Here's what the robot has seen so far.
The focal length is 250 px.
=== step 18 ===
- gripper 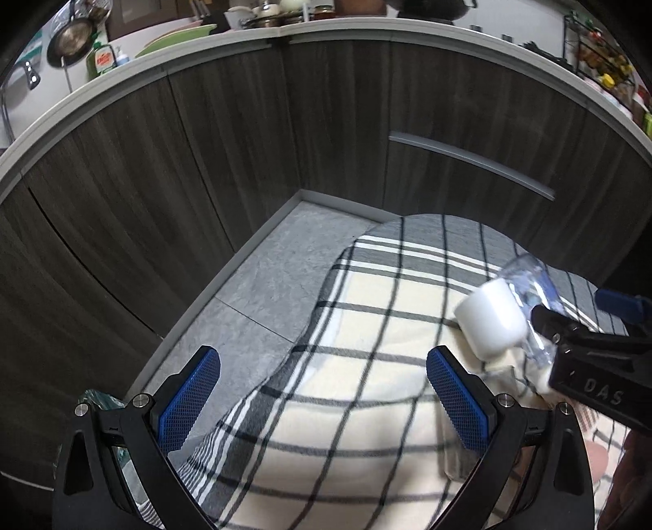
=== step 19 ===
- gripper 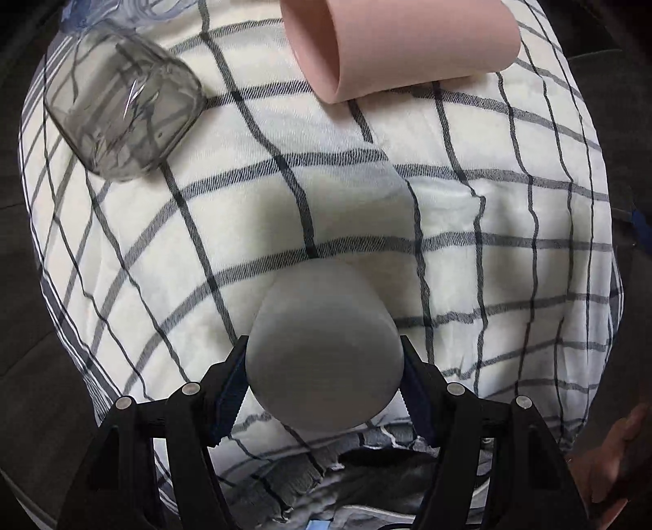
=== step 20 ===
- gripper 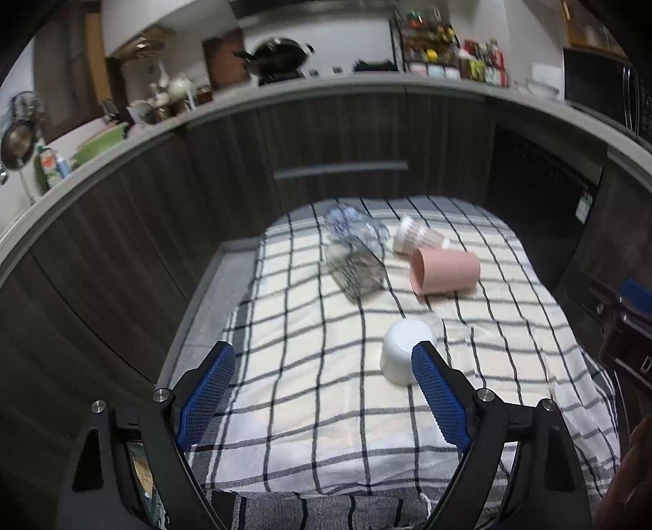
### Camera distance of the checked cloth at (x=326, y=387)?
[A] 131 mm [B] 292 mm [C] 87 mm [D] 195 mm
[B] 292 mm

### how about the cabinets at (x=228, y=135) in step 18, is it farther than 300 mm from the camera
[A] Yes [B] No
[A] Yes

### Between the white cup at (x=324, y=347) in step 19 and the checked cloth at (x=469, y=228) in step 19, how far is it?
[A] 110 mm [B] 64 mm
[A] 110 mm

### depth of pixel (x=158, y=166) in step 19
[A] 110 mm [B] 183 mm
[A] 110 mm

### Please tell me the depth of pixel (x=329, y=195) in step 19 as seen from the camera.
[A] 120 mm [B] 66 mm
[A] 120 mm

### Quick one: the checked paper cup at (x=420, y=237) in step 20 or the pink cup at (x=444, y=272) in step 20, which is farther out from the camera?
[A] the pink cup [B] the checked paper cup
[B] the checked paper cup

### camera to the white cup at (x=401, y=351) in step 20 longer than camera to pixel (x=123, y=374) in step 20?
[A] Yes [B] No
[B] No

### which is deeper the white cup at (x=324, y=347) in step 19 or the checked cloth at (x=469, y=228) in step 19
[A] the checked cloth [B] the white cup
[A] the checked cloth

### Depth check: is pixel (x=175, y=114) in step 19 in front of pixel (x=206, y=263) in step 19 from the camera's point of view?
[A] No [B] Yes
[B] Yes

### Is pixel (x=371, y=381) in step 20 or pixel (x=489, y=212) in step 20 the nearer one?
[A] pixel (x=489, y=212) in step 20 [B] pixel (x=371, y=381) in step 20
[B] pixel (x=371, y=381) in step 20

